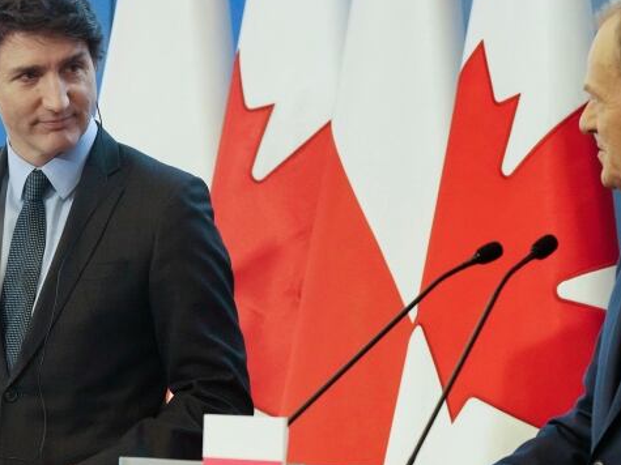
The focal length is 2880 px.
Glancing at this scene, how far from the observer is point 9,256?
197 inches

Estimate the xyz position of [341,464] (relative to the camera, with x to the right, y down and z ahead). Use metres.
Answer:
(0.07, 0.51, 6.34)

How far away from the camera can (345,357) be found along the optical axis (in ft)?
21.0

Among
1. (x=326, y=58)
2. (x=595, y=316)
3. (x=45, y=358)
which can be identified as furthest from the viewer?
(x=326, y=58)

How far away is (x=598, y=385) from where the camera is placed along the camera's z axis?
15.3 feet

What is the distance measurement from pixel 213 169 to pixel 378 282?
0.86m

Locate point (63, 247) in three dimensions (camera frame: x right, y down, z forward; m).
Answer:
(-0.42, 0.03, 4.91)

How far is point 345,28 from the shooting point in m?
7.00

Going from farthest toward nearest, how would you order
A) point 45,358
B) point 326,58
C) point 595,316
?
1. point 326,58
2. point 595,316
3. point 45,358

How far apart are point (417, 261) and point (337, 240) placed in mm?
214

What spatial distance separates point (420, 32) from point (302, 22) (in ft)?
1.76

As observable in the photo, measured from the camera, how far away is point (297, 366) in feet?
21.3

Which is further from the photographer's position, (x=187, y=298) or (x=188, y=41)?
(x=188, y=41)

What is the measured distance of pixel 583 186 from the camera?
601cm

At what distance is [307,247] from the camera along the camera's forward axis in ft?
22.6

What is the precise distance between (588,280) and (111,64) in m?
1.89

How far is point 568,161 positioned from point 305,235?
40.6 inches

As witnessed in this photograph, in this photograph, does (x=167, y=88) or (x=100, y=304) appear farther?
(x=167, y=88)

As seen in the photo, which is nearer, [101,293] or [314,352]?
[101,293]

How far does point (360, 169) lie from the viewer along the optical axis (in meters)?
6.61

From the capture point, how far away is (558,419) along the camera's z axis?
193 inches

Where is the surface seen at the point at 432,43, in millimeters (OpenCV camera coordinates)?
(274, -426, 6498)

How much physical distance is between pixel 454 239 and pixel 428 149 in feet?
1.19
